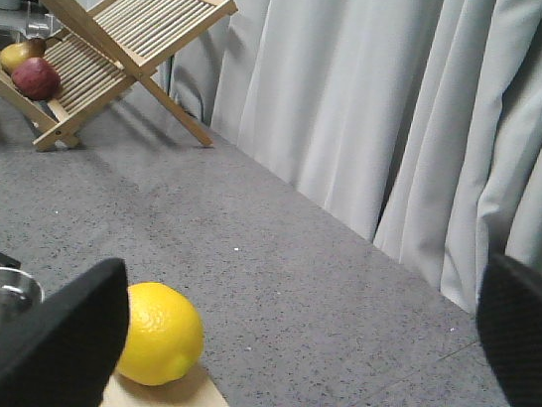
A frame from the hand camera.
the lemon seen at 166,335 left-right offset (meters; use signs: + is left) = 0.098
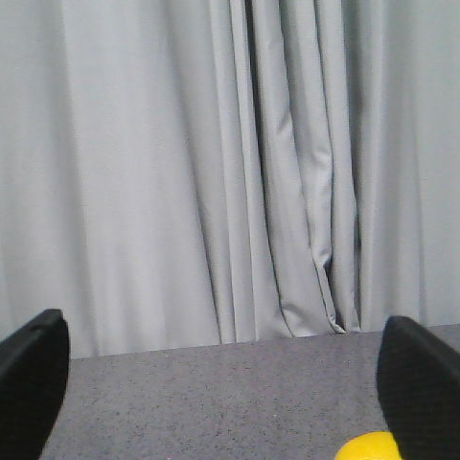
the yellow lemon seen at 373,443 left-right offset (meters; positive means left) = -0.127
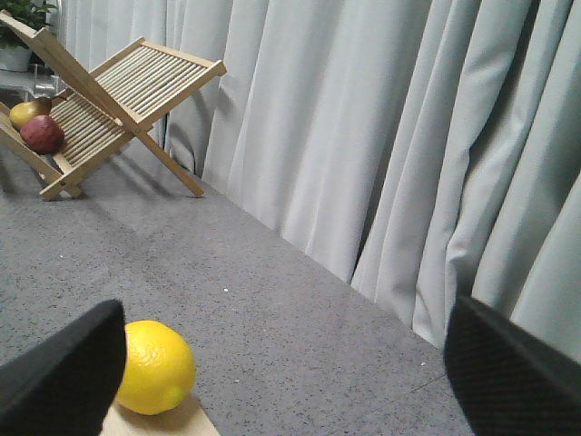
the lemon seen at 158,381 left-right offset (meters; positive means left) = 0.099
